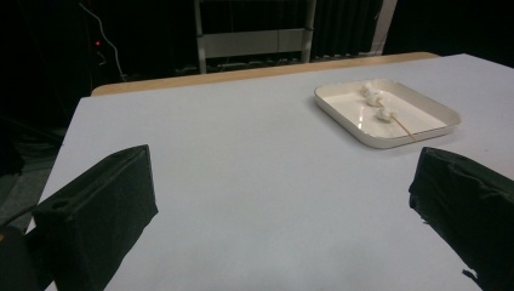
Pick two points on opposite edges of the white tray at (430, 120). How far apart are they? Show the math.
Physical span ≈ 16.7 cm
Opposite edges: (327, 113), (457, 113)
Apparent span = 457 - 327 = 130 px
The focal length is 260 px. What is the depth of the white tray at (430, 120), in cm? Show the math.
Depth = focal length * physical span / apparent span = 260 * 16.7 / 130 = 33.4 cm
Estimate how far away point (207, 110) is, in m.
0.37
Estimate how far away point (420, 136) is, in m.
0.30
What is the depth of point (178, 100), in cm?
39.3
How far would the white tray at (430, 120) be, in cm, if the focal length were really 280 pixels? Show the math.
Depth = focal length * physical span / apparent span = 280 * 16.7 / 130 = 36.0 cm
